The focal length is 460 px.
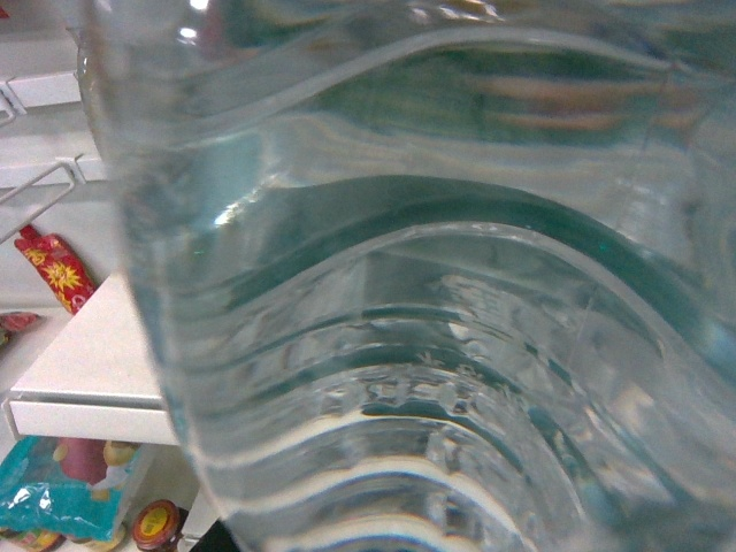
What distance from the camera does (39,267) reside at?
0.715 metres

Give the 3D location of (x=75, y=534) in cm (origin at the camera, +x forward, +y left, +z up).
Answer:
(49.5, 32.8, -27.0)

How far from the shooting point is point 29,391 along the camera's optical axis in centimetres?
33.1

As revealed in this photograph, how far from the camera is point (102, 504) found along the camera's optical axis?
1.640 feet

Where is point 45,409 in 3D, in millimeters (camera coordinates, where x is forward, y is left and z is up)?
(324, 236, -89)

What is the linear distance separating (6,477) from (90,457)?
0.105 meters

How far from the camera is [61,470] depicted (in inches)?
20.57

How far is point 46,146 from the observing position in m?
0.568

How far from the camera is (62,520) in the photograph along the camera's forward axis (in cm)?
49.7

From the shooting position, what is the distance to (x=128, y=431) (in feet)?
1.058

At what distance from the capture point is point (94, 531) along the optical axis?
19.14 inches

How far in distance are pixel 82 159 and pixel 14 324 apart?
36.1cm

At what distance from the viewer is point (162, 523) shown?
54.5 cm

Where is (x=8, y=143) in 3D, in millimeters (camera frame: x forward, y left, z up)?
(573, 463, 179)
